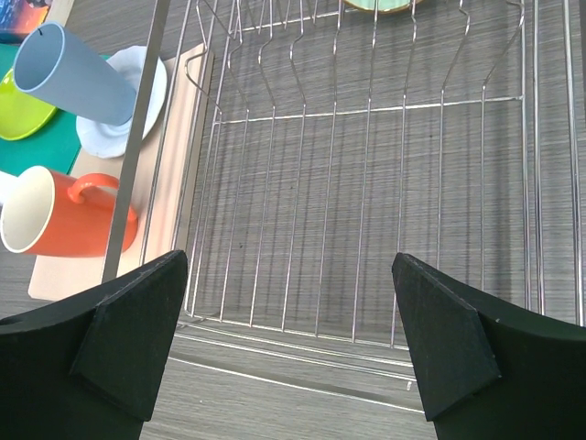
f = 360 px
If this image were displayed mirrored, would the orange mug show up on the right or left half?
Options: left | right
right
If I widen the canvas only on the side where the orange mug lies relative to the gripper, do I extend the left or right edge?
Options: left | right
left
